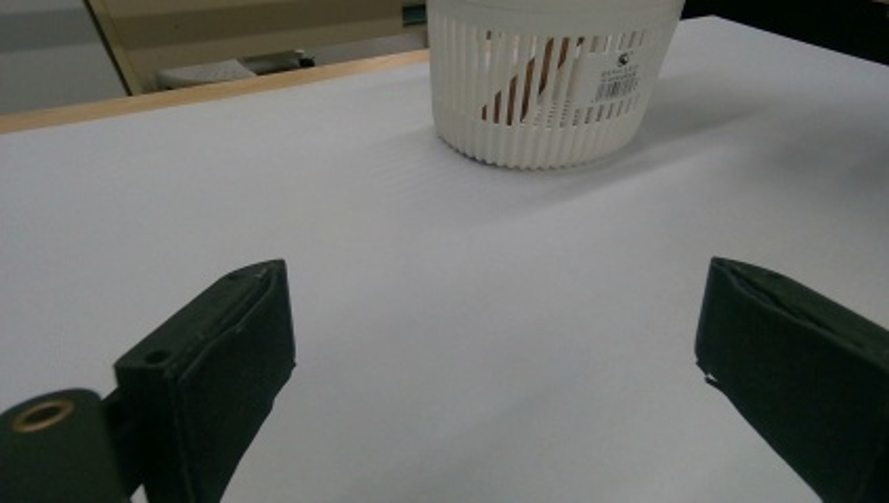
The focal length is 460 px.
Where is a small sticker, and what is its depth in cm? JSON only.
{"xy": [613, 78], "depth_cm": 25.3}
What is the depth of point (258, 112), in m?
0.35
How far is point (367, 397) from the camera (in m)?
0.17
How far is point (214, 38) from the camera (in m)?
1.24
